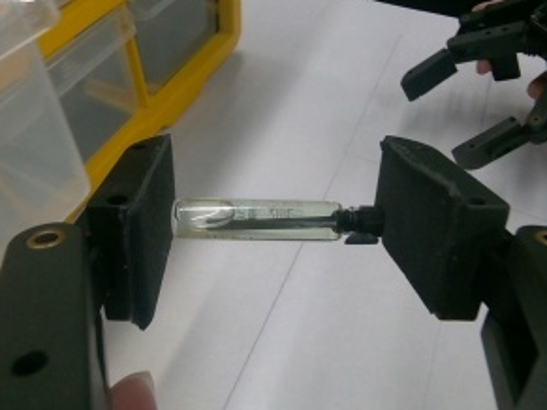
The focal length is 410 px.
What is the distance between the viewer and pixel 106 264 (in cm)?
7.9

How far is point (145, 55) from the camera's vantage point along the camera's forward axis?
286 mm

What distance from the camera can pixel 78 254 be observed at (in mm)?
70

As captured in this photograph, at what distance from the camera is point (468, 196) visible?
0.262 ft

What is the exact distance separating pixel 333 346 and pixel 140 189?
182 mm

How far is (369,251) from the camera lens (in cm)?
27.3

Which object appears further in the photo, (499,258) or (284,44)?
(284,44)

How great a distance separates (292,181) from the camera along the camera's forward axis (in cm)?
30.5

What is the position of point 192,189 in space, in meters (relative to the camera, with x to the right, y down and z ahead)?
(-0.059, -0.012, 0.294)

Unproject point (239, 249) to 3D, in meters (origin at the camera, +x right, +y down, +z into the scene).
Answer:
(-0.023, 0.029, 0.267)

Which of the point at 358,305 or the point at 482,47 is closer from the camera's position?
the point at 358,305

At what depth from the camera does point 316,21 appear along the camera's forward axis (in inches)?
17.49

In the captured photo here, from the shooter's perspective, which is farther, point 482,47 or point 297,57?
point 297,57

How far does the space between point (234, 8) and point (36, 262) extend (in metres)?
0.346

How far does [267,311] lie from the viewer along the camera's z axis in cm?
24.2

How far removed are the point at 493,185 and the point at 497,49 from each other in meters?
0.097

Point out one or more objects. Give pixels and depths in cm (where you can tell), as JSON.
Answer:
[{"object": "white table", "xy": [303, 352], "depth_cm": 22.9}, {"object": "small clear glass vial", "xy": [256, 220]}, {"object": "yellow organizer cabinet", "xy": [162, 81], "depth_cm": 31.6}]

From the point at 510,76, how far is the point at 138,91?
0.935ft
